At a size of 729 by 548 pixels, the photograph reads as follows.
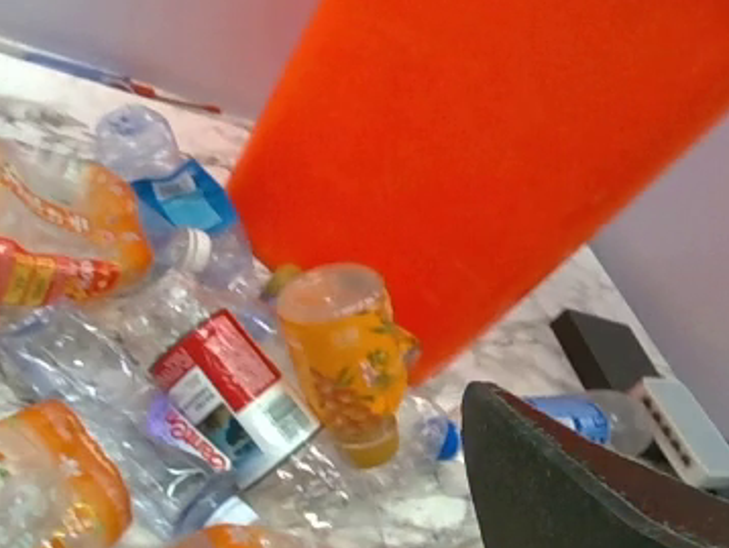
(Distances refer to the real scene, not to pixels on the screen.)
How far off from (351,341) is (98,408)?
157 millimetres

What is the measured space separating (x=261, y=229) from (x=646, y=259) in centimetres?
58.5

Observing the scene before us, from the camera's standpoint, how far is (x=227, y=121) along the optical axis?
30.58 inches

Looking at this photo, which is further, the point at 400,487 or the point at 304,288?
the point at 400,487

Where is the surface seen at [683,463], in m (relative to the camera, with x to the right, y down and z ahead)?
(0.276, 0.166, 0.730)

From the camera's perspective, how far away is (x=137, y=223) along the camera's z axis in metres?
0.513

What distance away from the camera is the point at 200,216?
0.588 m

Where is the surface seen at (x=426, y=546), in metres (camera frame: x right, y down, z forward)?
(0.040, 0.181, 0.533)

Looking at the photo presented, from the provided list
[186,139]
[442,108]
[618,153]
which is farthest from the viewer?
[186,139]

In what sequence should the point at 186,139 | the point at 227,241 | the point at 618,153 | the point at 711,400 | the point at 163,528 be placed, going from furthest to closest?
the point at 711,400, the point at 186,139, the point at 227,241, the point at 618,153, the point at 163,528

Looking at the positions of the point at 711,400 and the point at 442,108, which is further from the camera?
the point at 711,400

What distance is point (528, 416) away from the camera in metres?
0.125

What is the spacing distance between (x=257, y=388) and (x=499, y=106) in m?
0.232

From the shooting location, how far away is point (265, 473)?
1.422ft

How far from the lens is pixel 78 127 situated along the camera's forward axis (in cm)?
63.5

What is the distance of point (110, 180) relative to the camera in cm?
53.2

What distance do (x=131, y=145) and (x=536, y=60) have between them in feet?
0.948

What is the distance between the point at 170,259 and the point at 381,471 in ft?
0.653

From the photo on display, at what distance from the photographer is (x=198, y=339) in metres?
0.445

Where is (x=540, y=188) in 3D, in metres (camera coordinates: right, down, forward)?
(0.110, -0.054, 0.526)

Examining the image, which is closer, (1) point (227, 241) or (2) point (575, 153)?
(2) point (575, 153)

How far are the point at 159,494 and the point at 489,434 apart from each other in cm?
33.7

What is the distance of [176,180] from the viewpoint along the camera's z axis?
583 millimetres
